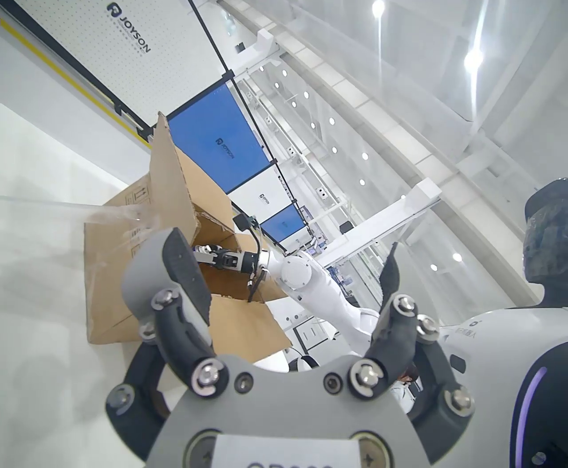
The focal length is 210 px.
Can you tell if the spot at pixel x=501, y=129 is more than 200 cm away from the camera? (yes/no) yes
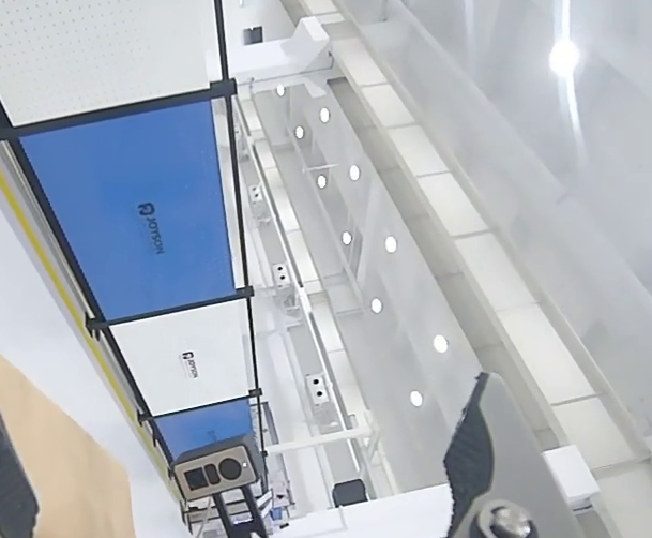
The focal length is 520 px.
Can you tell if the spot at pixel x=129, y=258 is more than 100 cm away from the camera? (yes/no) yes
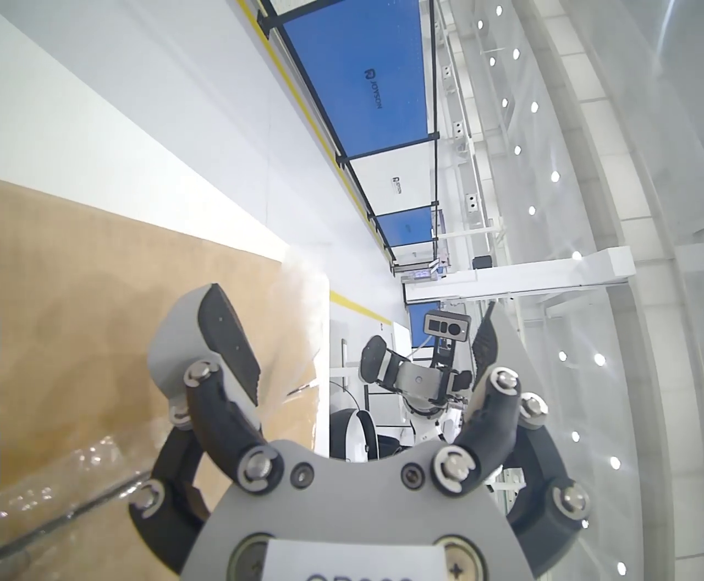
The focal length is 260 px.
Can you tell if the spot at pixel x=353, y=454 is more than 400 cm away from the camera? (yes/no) no
